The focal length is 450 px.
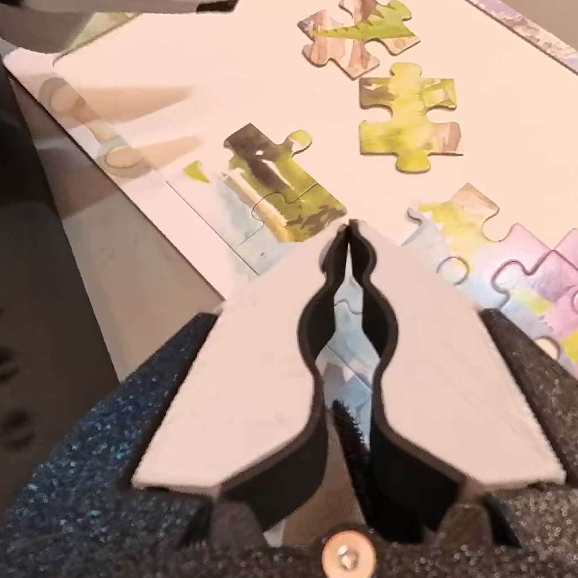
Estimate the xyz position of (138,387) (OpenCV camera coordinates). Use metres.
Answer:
(-0.025, 0.017, 0.083)

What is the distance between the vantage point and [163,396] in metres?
0.081

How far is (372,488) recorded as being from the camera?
5.92 inches

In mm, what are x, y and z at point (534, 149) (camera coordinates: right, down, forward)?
(114, -64, 191)

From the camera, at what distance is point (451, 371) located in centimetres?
7.8

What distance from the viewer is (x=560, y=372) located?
75mm

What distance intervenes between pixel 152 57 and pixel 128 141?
5.1cm

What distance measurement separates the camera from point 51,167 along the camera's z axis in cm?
20.9

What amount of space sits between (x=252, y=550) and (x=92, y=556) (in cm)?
2.1

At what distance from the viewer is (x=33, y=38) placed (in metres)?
0.167

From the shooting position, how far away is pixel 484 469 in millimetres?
63

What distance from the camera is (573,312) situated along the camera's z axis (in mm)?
163

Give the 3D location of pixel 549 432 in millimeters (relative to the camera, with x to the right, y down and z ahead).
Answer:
(41, 22, 66)

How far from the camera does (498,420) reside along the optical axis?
0.225 ft
